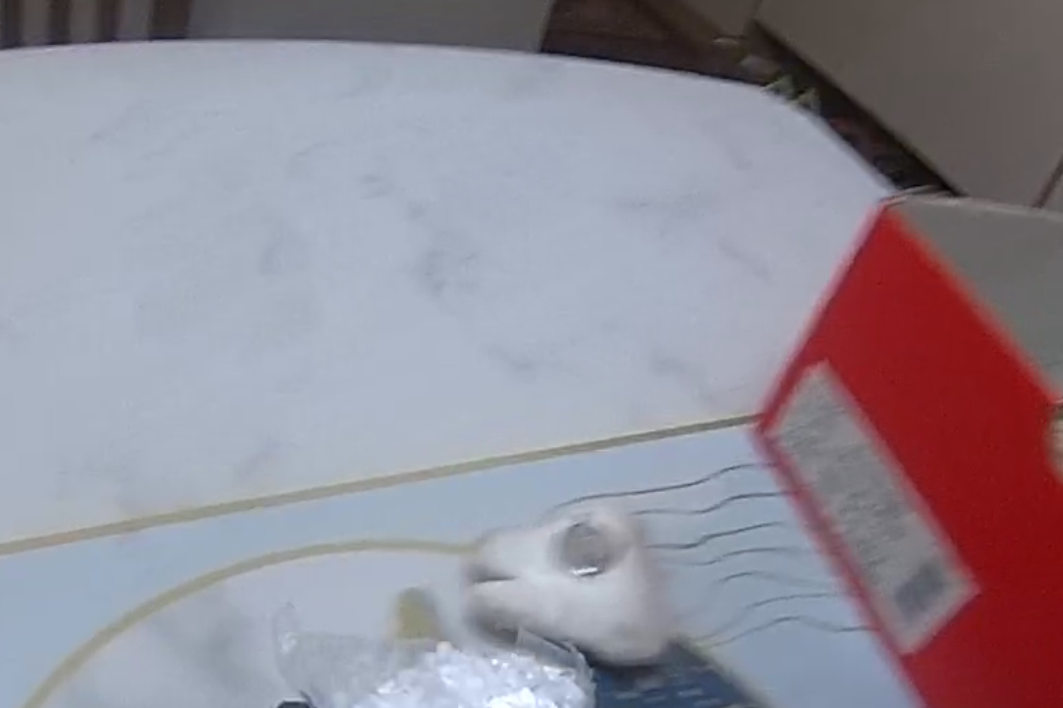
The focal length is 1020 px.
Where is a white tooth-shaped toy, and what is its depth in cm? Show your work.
Position in the image: (575, 580)
Edge pixels: (475, 620), (656, 573)
Apparent size = √((656 − 475)² + (620 − 573)²) = 187 px
Real size ≈ 5.2 cm
Depth = focal length × real size / apparent size = 1020 × 5.2 / 187 = 28.4 cm
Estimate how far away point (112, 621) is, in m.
0.259
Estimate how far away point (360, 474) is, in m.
0.314
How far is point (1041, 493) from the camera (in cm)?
25.4
